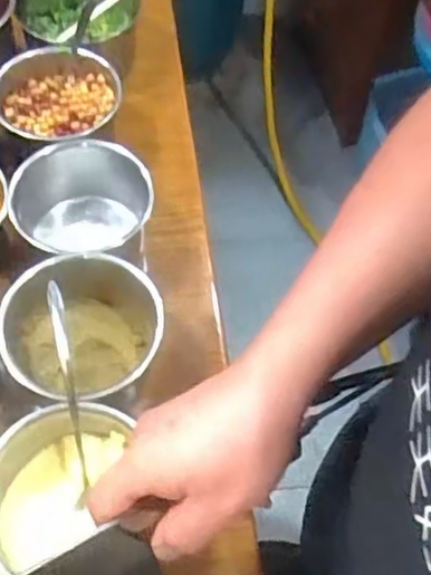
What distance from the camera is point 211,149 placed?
1757 millimetres

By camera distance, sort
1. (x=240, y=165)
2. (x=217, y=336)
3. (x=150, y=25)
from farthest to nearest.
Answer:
(x=240, y=165)
(x=150, y=25)
(x=217, y=336)

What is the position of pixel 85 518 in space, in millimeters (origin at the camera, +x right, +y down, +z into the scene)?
(-98, 173, 554)

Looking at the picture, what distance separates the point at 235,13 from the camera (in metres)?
1.873

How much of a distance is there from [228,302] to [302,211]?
347mm

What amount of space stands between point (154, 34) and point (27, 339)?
465mm

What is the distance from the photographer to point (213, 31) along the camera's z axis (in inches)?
73.11

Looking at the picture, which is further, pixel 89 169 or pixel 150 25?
pixel 150 25

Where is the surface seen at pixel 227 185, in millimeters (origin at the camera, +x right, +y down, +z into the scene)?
(28, -249, 1729)

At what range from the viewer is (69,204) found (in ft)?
2.452

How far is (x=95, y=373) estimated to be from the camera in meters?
0.627

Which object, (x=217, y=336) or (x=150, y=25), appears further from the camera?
(x=150, y=25)

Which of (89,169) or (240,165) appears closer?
(89,169)

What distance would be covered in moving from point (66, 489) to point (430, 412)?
0.369m

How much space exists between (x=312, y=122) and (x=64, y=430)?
1.476 meters

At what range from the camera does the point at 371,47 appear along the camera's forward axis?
1608 millimetres

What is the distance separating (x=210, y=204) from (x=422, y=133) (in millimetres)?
1252

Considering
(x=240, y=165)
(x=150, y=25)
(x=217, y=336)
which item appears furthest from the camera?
(x=240, y=165)

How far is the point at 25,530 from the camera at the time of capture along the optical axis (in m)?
0.581

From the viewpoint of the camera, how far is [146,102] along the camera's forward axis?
838 mm

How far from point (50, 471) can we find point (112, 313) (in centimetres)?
15.2

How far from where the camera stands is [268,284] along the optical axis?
160.4 centimetres

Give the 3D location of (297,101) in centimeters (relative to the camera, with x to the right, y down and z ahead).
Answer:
(22.1, -50.5, 189.9)
